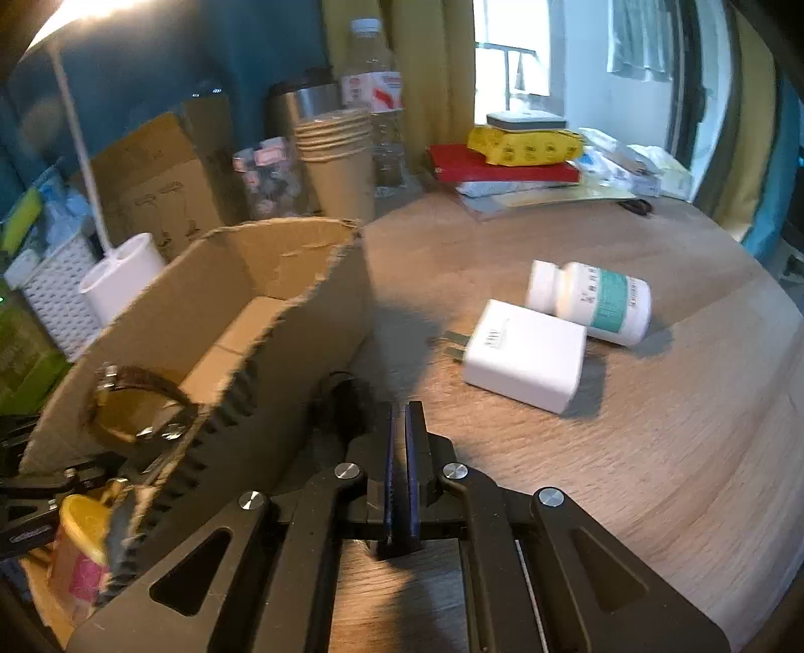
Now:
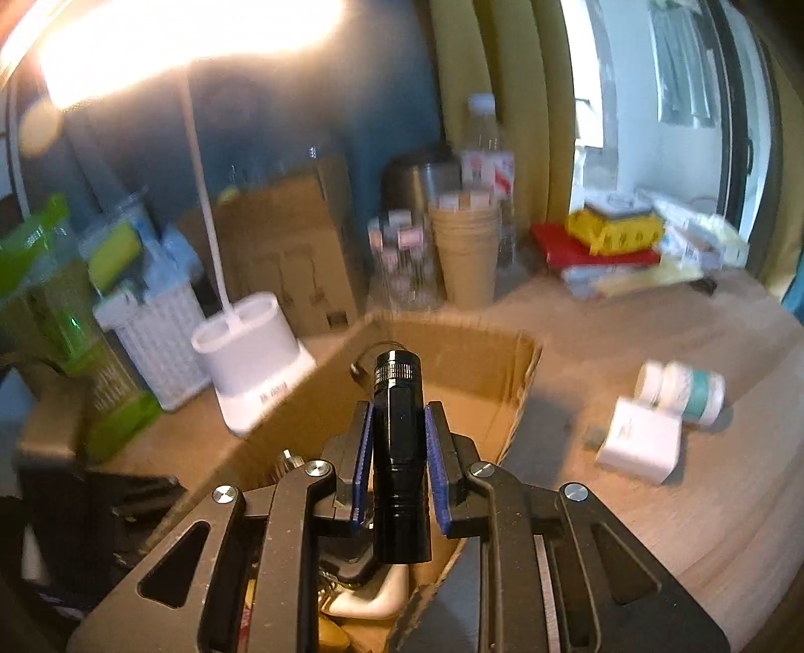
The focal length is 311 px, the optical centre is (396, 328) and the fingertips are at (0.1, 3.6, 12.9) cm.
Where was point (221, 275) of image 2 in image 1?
[101, 221]
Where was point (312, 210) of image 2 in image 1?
[176, 146]
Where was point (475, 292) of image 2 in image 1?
[345, 205]
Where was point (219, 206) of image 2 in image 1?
[100, 158]
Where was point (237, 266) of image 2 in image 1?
[121, 213]
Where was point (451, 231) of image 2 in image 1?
[312, 144]
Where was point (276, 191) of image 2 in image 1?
[143, 134]
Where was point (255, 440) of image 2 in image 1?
[95, 358]
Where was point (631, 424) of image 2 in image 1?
[505, 329]
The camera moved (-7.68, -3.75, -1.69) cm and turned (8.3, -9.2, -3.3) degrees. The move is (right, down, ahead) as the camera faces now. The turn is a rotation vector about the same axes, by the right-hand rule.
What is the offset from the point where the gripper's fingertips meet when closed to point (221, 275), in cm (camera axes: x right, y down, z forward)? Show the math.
In image 1: (101, 221)
Lens distortion: too large to triangulate
Depth ≈ 23.6 cm
Right of the camera ≈ -15.2 cm
Down from the camera ≈ -4.6 cm
Offset = (right, down, depth) − fingertips = (-15.2, -4.6, 23.6) − (0.1, 3.6, 12.9) = (-15.3, -8.2, 10.7) cm
Between the fingers? no
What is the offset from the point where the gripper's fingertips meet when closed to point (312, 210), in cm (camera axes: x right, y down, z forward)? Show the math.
In image 1: (176, 146)
Lens distortion: too large to triangulate
Depth ≈ 24.4 cm
Right of the camera ≈ -7.1 cm
Down from the camera ≈ -10.0 cm
Offset = (right, down, depth) − fingertips = (-7.1, -10.0, 24.4) − (0.1, 3.6, 12.9) = (-7.2, -13.6, 11.5) cm
Between the fingers? no
